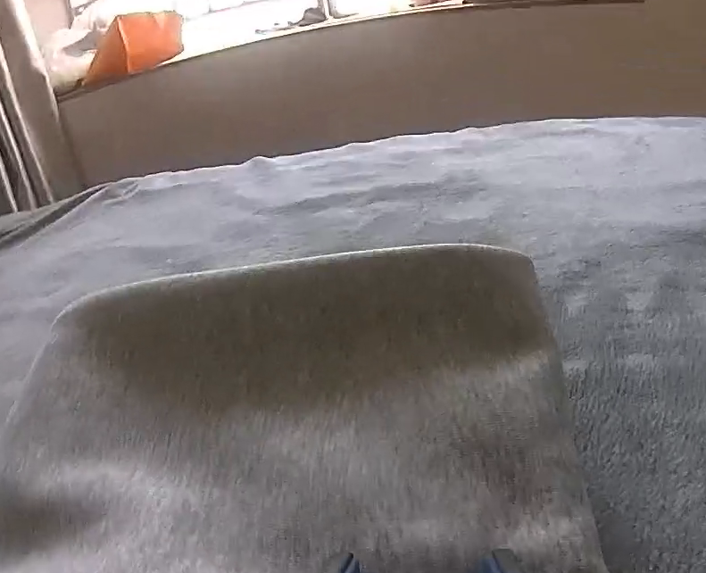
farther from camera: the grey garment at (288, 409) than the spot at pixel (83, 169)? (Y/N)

N

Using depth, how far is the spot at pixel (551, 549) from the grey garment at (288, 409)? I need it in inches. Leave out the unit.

3.6

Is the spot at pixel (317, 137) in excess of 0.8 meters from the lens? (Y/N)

Y

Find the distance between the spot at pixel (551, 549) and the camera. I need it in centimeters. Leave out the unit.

13.8

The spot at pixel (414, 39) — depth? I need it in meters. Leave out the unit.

1.363

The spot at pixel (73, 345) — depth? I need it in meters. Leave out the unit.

0.246

